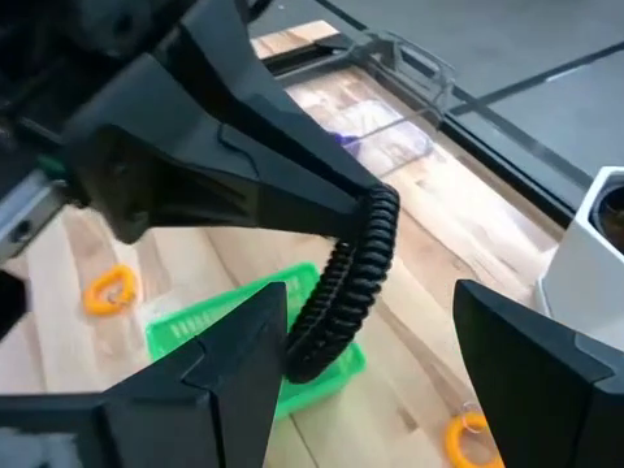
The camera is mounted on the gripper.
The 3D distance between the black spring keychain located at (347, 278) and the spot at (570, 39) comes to 316.1cm.
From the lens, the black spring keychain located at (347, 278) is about 10.2cm away.
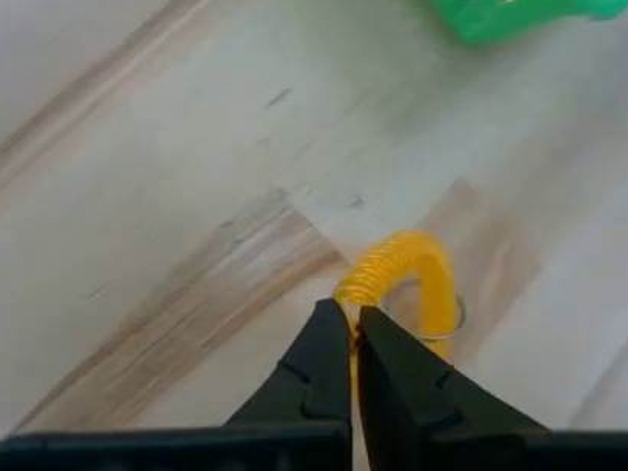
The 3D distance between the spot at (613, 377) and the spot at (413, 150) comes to 10.9cm.
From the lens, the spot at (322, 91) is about 15.5cm away.
